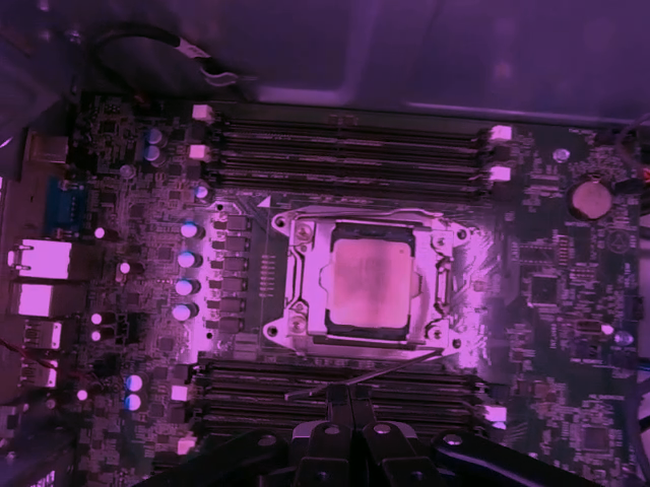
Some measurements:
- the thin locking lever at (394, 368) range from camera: 20.2 cm
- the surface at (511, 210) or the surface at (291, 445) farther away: the surface at (511, 210)
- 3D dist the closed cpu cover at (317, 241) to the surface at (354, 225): 2.1 cm
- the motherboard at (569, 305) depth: 20.8 cm
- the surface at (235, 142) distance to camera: 20.7 cm
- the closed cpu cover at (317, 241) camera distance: 20.2 cm
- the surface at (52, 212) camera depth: 19.8 cm
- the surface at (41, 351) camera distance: 18.8 cm
